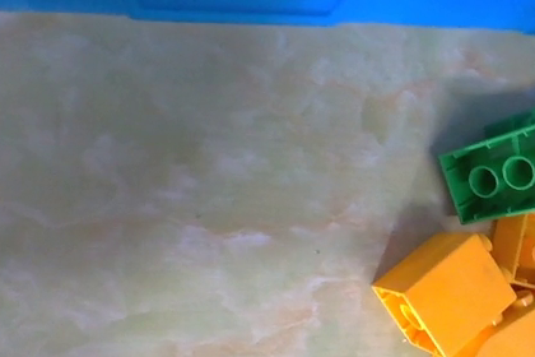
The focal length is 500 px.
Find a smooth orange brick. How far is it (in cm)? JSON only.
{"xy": [447, 292], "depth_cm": 18.5}
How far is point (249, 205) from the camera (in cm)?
19.8
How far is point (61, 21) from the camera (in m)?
0.182
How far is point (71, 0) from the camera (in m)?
0.170
